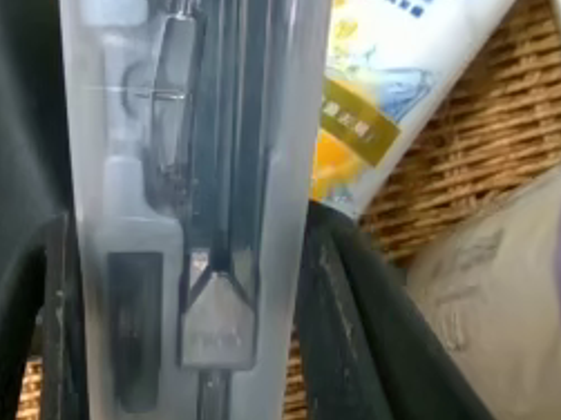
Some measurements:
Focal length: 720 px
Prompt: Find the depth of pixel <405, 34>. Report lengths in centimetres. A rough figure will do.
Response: 22cm

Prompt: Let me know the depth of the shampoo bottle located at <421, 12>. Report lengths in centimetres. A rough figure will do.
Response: 22cm

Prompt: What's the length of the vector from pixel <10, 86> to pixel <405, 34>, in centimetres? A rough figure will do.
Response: 11cm

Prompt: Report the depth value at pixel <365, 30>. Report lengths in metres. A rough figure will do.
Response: 0.21m

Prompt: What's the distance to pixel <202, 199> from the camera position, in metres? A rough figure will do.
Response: 0.10m

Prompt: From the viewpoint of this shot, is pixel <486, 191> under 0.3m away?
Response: yes

